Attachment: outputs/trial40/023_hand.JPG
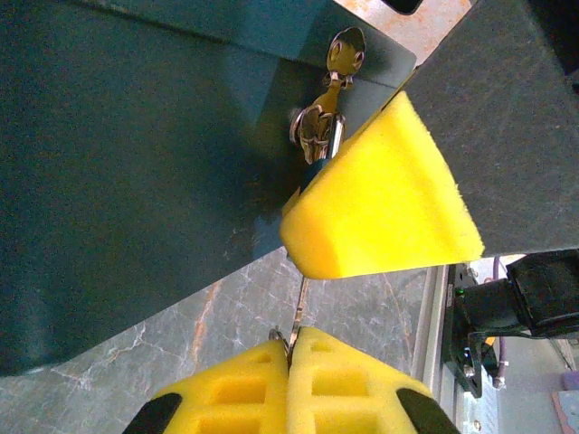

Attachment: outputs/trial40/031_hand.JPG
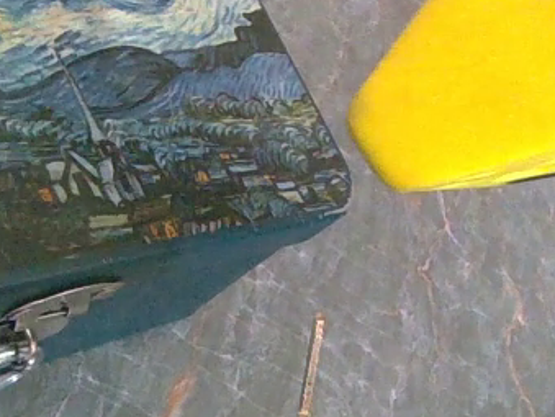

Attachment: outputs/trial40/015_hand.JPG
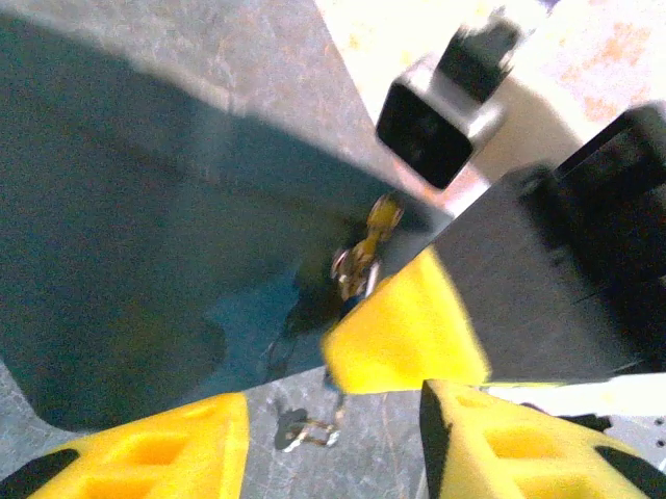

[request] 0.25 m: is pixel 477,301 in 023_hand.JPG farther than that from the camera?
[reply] Yes.
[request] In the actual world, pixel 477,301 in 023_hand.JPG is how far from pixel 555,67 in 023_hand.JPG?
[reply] About 0.418 m.
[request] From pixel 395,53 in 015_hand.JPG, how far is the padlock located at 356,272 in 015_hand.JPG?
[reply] About 0.627 m.
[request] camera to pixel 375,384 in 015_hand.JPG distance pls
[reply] About 0.104 m.
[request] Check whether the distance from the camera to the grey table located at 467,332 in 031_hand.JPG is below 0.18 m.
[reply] No.
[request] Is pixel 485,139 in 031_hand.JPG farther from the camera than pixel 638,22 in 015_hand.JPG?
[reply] No.
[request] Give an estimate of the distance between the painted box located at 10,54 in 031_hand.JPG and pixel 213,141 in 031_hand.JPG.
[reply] About 0.044 m.
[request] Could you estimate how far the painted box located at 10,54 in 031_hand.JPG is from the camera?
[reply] About 0.119 m.
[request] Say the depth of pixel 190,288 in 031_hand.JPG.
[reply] About 0.163 m.
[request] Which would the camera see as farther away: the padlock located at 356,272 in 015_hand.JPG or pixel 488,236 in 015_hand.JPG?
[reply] The padlock located at 356,272 in 015_hand.JPG.
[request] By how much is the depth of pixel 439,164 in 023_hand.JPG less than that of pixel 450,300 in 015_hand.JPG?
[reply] 0.042 m.
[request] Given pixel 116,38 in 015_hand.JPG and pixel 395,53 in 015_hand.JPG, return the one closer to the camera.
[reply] Pixel 116,38 in 015_hand.JPG.
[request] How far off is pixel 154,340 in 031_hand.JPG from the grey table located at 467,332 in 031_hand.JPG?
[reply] About 0.176 m.
